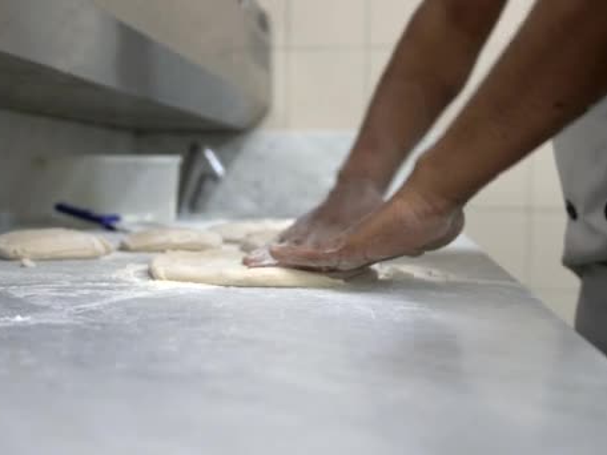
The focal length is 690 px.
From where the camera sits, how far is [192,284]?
77 centimetres

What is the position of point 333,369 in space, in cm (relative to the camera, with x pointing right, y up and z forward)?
(2, -9, 45)

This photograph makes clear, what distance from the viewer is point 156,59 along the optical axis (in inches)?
40.7

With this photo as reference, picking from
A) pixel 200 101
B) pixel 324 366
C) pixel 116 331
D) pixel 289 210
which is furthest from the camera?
pixel 289 210

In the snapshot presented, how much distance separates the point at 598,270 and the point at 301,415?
0.69 m

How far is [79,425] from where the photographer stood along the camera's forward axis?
1.13 ft

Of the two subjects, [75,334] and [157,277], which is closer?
[75,334]

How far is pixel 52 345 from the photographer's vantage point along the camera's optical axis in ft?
1.63

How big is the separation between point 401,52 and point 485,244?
3.41 ft

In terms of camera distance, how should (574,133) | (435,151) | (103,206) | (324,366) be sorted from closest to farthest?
(324,366) → (435,151) → (574,133) → (103,206)

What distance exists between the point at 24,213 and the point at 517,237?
1.33 m

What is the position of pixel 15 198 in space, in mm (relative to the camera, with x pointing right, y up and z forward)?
(-656, 65, 1547)

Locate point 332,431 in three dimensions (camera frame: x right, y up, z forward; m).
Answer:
(0.01, -0.10, 0.34)

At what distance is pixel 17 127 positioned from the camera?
1520 mm

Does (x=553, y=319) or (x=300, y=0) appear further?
(x=300, y=0)

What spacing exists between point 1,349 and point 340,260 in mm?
371

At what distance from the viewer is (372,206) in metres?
1.02

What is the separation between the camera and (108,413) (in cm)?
36

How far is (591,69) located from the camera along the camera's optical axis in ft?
1.79

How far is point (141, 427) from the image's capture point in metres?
0.34

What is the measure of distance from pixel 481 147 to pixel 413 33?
0.50 meters

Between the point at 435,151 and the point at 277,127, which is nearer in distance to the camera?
the point at 435,151

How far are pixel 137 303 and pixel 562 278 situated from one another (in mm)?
1612
